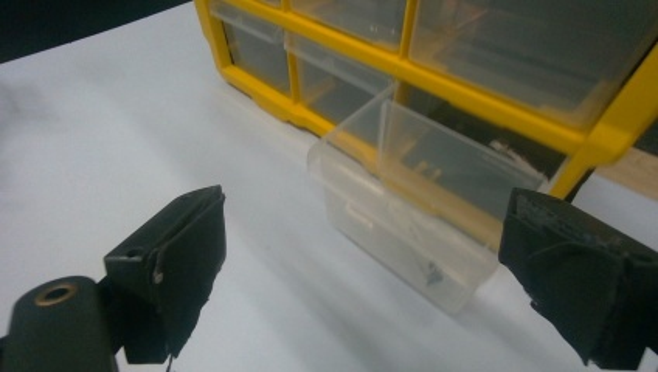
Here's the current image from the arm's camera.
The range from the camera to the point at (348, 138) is 22.2 centimeters.
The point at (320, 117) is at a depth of 34.7 centimeters.
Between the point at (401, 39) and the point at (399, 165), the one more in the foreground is the point at (401, 39).
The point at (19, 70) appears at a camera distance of 46.4 centimeters.
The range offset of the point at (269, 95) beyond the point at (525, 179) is 18.3 centimeters.
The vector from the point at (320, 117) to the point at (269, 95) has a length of 7.1 centimeters.
